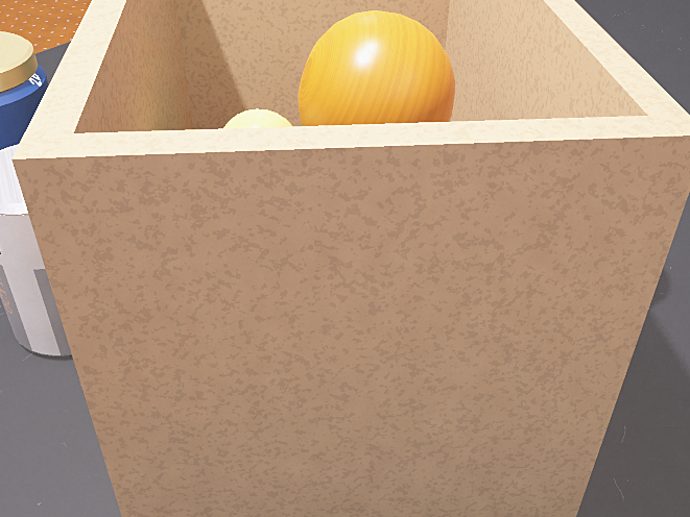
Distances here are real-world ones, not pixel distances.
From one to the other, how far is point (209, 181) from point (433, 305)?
87 millimetres

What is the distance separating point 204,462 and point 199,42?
0.29m

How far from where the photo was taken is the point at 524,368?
27.4cm

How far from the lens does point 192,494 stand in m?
0.30

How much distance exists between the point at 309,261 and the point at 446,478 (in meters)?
0.13

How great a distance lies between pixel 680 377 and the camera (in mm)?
437

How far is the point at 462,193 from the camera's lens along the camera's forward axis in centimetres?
22.3

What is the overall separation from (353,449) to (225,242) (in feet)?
0.37

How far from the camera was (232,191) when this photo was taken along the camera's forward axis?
21.5 centimetres

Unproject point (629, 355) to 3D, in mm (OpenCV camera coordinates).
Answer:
(108, 37, 276)

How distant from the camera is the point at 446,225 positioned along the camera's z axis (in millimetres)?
230

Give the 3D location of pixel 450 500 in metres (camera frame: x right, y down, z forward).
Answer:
(0.046, 0.106, 0.322)

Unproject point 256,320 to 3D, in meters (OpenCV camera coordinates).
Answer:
(-0.029, 0.021, 0.246)

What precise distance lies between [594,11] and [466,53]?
0.59 m

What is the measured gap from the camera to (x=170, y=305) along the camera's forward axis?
23.9 centimetres

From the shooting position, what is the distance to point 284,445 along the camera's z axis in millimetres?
287

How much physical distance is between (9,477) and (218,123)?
0.26m

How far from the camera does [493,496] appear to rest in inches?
12.74
